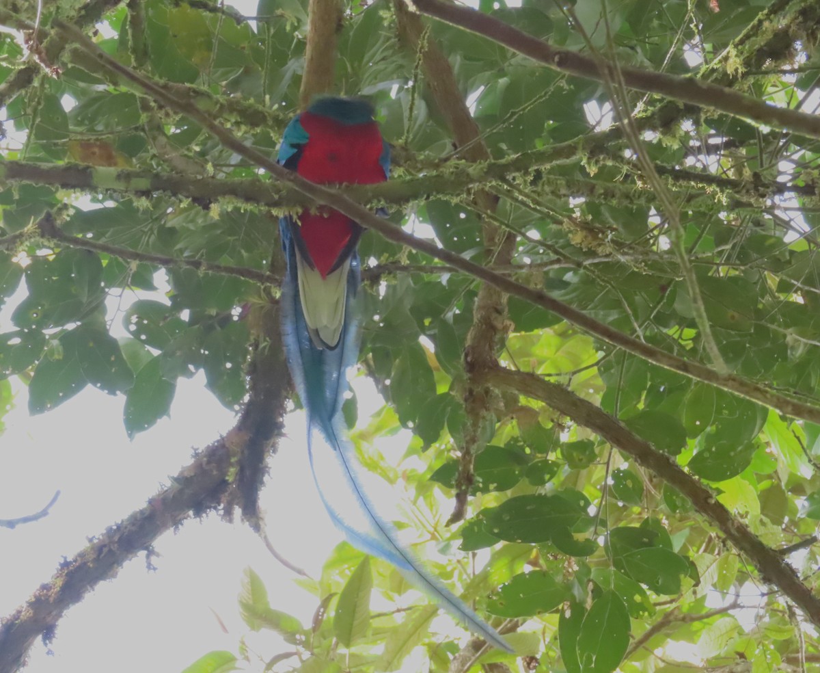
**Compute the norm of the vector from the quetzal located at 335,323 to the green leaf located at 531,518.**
0.41 m

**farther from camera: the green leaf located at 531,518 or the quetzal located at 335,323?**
The quetzal

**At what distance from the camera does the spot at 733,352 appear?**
1.33 m

